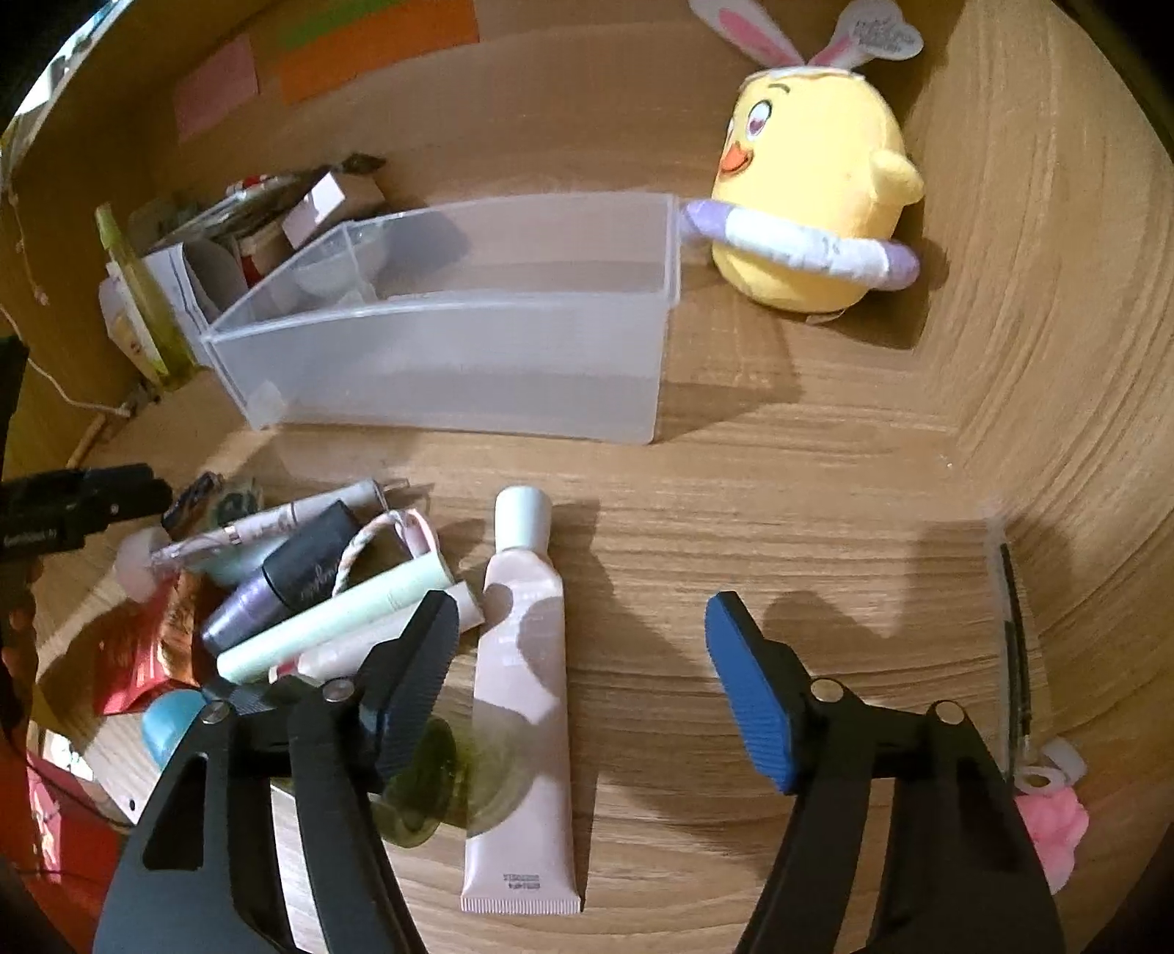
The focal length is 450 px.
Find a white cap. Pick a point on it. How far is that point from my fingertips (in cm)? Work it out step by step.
Where the fingertips would meet: at (582, 612), depth ≈ 12.9 cm
White cap: at (523, 508), depth ≈ 16.0 cm
Forward = object depth - fingertip depth = 16.0 - 12.9 = 3.1 cm
Right of the fingertips ≈ -2.1 cm
Down from the fingertips ≈ -2.9 cm
Total distance = sqrt(forward^2 + right^2 + down^2) = sqrt(3.1^2 + (-2.1)^2 + (-2.9)^2) = 4.7 cm
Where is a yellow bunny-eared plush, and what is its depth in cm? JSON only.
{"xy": [817, 157], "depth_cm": 16.9}
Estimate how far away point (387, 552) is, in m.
0.175
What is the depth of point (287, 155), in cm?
29.7
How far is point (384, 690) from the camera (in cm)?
7.1
